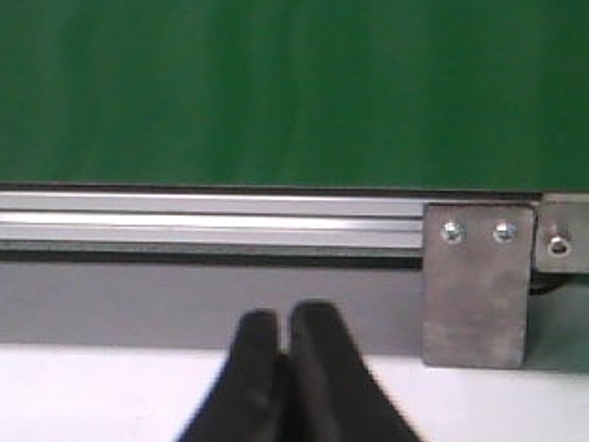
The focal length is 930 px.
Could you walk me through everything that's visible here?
A smooth green surface fills the top of the view, with a shiny silver metal rail running along beneath it. On the right, a dull metal plate with two screws sits beside another small bracket, and below the rail is a grey strip above a white surface. Two dark, blurry gripper fingers poke up from the bottom edge.
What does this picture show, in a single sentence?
It shows a close side view of what looks like a green conveyor belt with a metal frame, with a dark gripper in the foreground.
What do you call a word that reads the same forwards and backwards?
A palindrome
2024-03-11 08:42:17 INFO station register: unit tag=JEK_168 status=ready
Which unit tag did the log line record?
The log line recorded the unit tag JEK_168.
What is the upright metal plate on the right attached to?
It is fixed with screws onto the end of the silver rail that runs below the green surface.
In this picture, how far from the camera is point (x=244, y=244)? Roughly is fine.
Around 31 centimeters.
